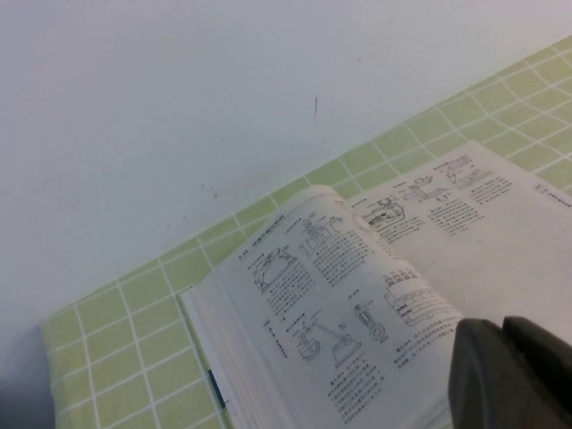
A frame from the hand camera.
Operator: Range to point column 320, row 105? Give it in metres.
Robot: Point column 320, row 105 sits 0.641 m from the camera.
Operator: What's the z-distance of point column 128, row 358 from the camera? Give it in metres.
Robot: The z-distance from the camera to point column 128, row 358 is 0.544 m.
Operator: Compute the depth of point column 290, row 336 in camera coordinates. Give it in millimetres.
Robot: In camera coordinates, point column 290, row 336 has a depth of 483 mm.
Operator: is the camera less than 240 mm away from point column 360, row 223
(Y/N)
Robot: N.
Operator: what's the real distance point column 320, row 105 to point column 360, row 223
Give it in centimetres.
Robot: The distance separating point column 320, row 105 and point column 360, row 223 is roughly 18.7 cm.
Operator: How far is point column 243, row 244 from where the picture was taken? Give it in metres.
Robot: In this image, the depth of point column 243, row 244 is roughly 0.597 m.
